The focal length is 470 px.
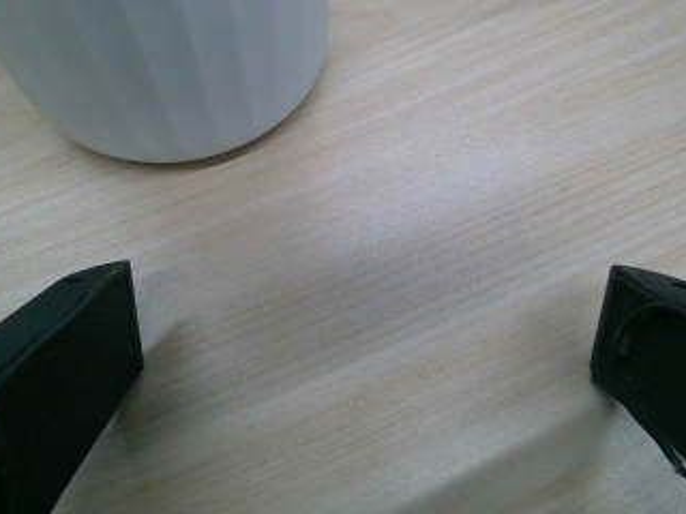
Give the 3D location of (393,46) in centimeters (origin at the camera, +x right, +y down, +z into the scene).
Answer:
(1.5, -6.3, 13.9)

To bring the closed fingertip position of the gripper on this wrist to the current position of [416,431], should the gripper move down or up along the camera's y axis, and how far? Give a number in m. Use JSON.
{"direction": "down", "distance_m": 0.027}

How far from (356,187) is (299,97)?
2.8 cm

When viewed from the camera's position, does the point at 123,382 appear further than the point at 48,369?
Yes

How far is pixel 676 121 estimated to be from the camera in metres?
0.130

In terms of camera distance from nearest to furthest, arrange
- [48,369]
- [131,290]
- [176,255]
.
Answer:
[48,369]
[131,290]
[176,255]

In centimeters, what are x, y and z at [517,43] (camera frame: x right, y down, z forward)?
(5.2, -6.4, 14.0)

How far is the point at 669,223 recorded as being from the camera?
0.373 feet

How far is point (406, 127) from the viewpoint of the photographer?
125 mm

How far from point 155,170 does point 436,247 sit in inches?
2.88

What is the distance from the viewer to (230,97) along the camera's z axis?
10.2 cm

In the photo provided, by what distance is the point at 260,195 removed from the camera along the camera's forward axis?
0.114 meters

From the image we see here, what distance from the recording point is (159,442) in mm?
90

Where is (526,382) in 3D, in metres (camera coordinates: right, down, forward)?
(0.038, 0.026, 0.098)

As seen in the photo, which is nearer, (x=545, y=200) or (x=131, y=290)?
(x=131, y=290)

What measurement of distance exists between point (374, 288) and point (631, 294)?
0.049 metres

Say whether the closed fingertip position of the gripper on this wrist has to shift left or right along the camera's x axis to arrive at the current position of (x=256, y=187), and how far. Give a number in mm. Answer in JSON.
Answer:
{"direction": "left", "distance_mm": 27}

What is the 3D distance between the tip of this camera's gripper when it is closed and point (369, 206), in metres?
0.020

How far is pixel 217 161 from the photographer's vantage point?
0.392ft

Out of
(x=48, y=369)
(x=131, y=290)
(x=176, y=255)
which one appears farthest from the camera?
(x=176, y=255)

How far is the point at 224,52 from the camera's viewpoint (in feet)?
0.300

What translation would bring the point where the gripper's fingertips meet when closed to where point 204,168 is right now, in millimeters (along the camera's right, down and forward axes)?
(-40, -30, 3)

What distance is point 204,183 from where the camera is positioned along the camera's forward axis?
0.115 meters

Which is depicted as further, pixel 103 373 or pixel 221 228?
pixel 221 228

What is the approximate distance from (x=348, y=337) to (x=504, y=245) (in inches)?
1.69

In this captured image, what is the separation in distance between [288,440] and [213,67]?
76mm
